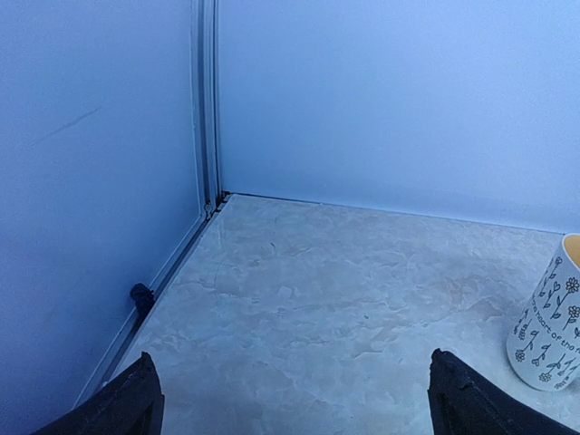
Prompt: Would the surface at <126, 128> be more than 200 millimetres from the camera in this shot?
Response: yes

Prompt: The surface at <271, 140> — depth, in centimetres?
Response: about 47.6 centimetres

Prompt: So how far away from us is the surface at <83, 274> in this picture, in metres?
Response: about 0.245 metres

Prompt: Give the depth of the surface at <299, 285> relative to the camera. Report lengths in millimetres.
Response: about 323 millimetres

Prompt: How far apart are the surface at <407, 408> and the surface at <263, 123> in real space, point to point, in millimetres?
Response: about 409 millimetres

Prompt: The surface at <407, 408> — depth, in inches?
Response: about 7.9 inches

